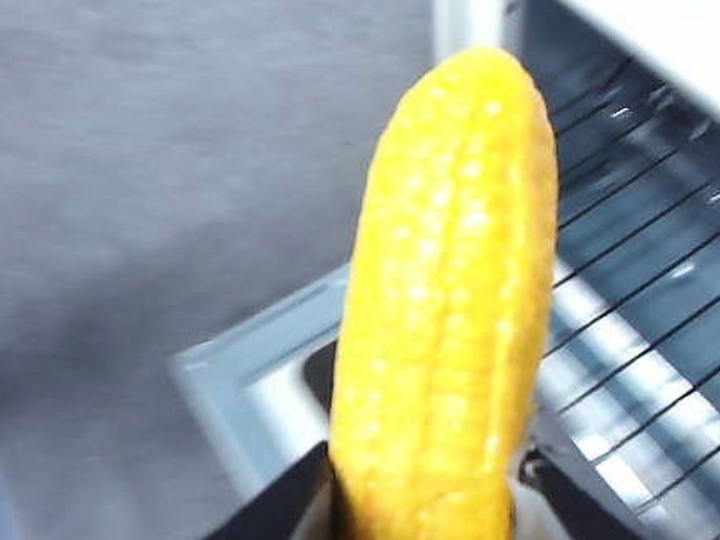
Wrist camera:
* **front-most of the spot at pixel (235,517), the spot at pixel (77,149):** spot at pixel (235,517)
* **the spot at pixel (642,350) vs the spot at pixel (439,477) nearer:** spot at pixel (439,477)
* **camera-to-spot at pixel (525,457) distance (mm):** 119
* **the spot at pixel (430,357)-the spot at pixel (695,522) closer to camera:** spot at pixel (430,357)
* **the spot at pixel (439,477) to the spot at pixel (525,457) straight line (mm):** 19
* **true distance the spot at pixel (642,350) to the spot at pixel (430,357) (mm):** 282
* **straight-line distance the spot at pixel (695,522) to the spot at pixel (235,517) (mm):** 286
